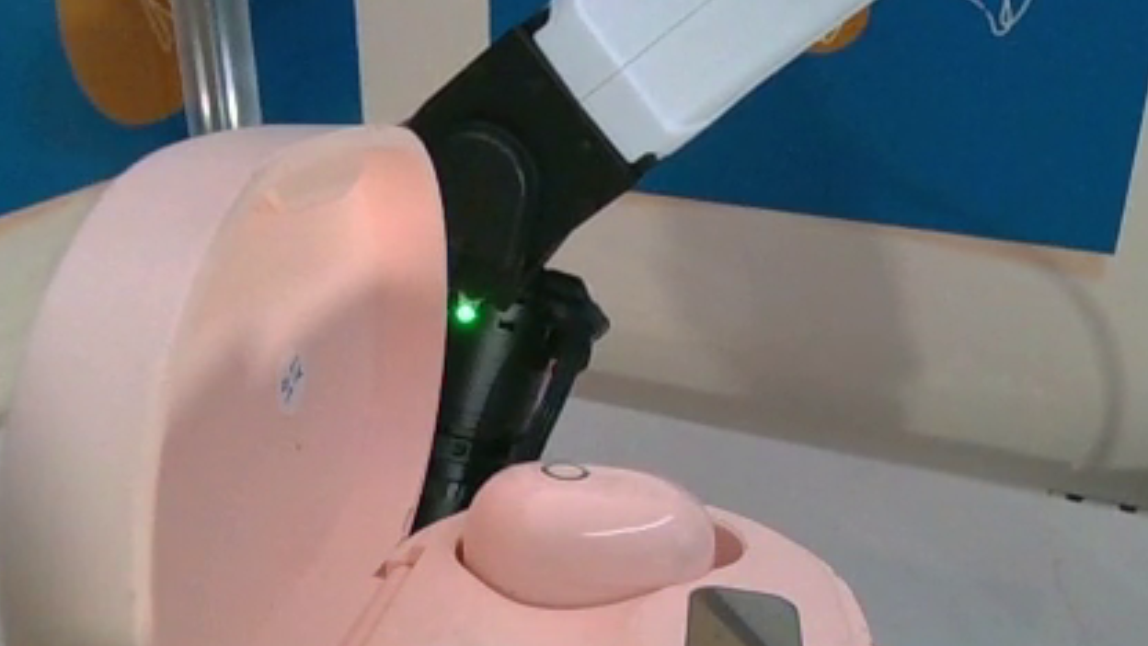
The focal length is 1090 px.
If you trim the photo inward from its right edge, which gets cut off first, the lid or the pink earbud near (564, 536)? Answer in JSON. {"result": "the pink earbud"}
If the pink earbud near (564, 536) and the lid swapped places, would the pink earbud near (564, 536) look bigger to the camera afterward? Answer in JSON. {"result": "yes"}
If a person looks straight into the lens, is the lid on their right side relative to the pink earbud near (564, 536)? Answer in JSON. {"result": "yes"}
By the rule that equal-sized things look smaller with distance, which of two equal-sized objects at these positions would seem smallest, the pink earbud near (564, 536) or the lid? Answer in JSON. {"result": "the pink earbud"}
